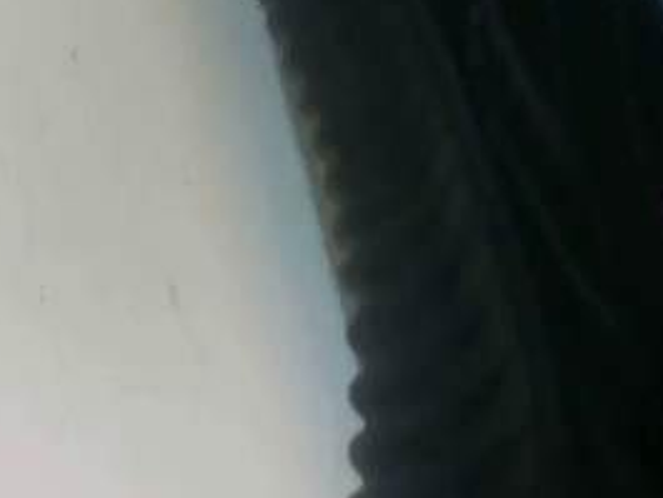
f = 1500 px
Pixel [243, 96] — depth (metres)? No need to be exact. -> 0.46
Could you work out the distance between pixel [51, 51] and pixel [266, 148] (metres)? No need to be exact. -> 0.07
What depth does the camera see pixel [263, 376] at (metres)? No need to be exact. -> 0.44
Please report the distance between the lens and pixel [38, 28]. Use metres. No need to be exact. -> 0.42
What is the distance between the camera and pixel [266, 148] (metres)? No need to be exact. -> 0.46
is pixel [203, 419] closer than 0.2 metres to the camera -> No
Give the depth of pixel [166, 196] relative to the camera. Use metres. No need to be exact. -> 0.43
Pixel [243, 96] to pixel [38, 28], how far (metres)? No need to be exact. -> 0.07
